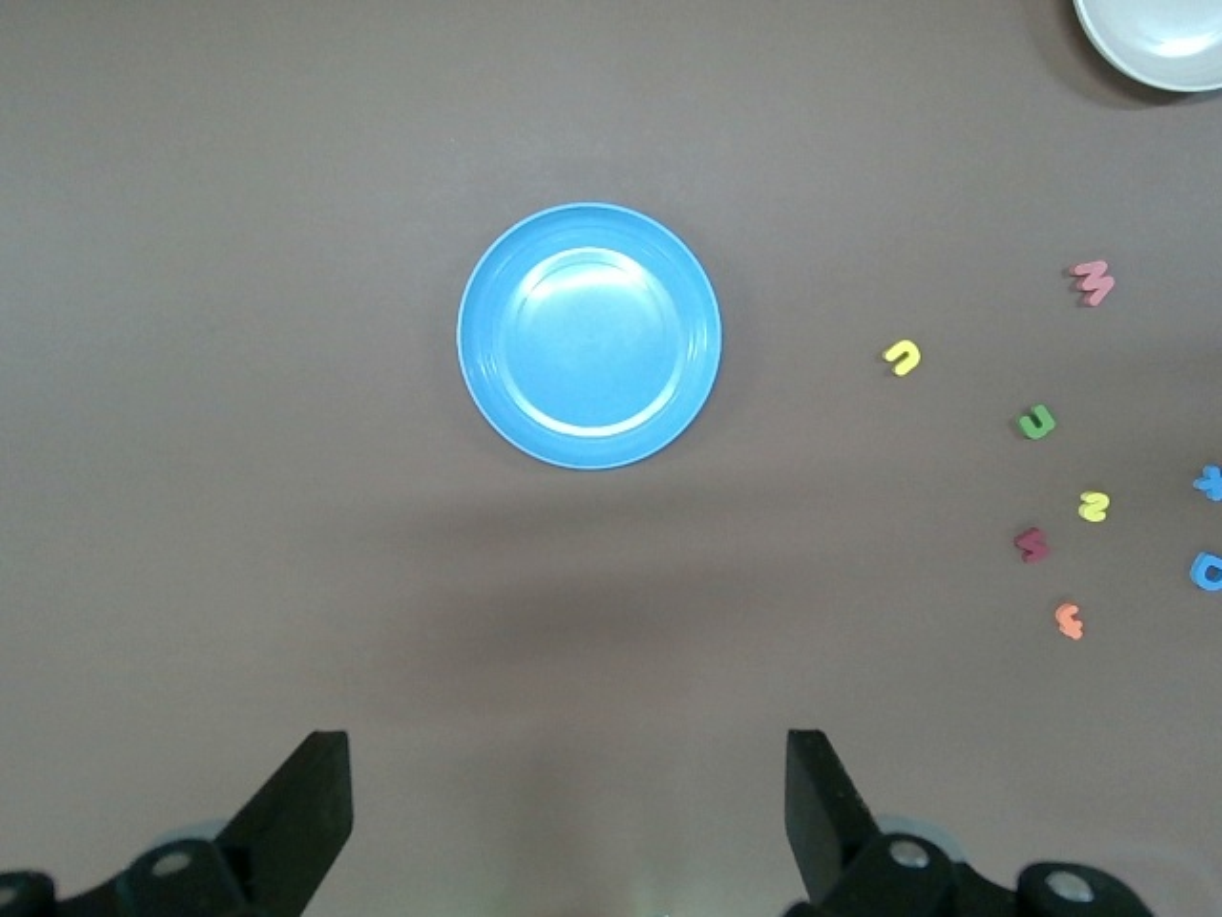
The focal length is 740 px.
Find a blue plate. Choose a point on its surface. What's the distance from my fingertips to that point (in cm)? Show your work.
Where the fingertips would meet: pixel (570, 747), depth ≈ 16.4 cm
Blue plate: pixel (587, 316), depth ≈ 57.1 cm
Forward = object depth − fingertip depth = 57.1 − 16.4 = 40.7 cm
Right of the fingertips ≈ -1.3 cm
Down from the fingertips ≈ -17.9 cm
Total distance = √(forward² + right² + down²) = √(40.7² + (-1.3)² + (-17.9)²) = 44.5 cm
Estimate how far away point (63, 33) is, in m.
0.528
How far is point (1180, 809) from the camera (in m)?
0.676
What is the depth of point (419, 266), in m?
0.565
